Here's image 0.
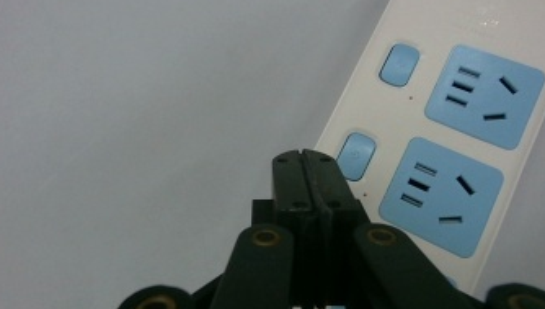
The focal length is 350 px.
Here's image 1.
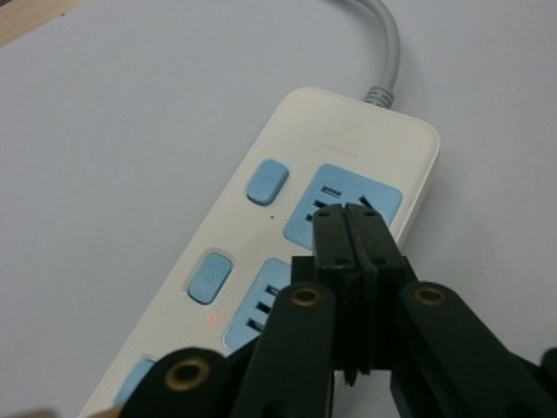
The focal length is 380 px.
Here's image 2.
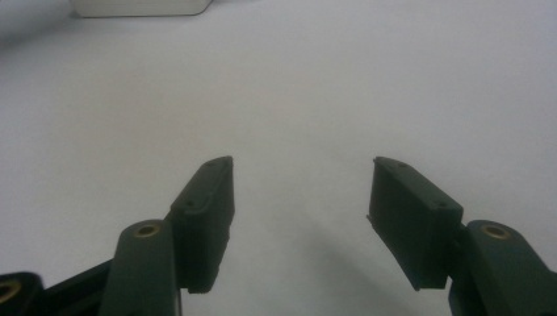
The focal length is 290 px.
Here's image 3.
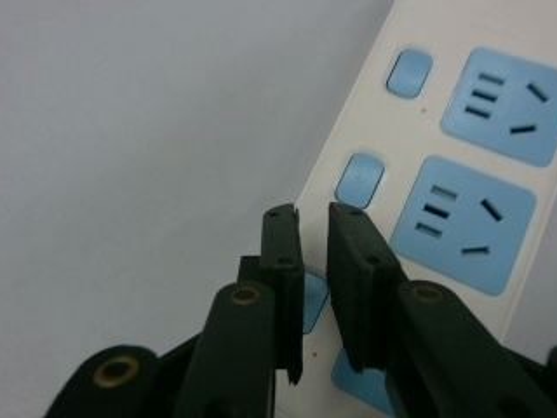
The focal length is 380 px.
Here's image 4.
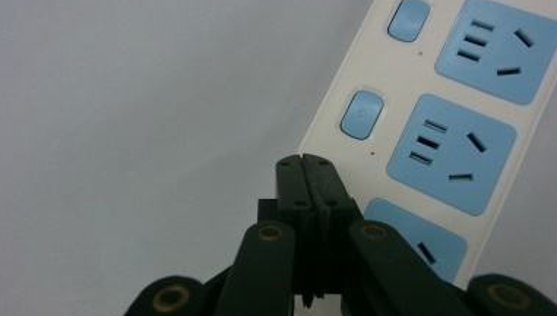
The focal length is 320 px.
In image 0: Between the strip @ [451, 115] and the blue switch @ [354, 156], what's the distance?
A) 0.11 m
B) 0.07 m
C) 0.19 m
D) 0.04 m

D

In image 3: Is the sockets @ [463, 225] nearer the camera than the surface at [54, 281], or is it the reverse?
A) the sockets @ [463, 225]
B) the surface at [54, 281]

A

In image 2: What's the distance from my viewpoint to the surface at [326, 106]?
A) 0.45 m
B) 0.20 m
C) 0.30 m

B

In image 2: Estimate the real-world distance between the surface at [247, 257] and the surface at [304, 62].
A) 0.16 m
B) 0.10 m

A

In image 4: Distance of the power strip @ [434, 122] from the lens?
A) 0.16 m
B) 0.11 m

B

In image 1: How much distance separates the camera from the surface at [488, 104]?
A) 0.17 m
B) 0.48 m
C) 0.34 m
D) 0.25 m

A

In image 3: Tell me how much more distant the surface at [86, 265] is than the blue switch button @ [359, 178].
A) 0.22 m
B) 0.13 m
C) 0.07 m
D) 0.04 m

D

